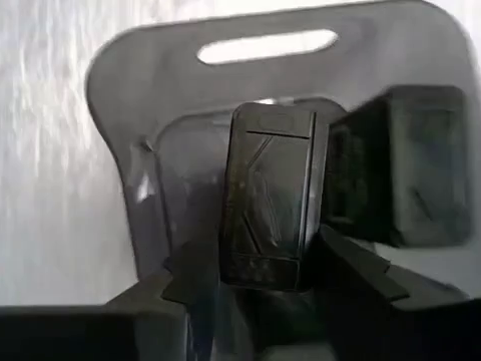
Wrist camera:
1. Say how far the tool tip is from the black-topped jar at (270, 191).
~2.0cm
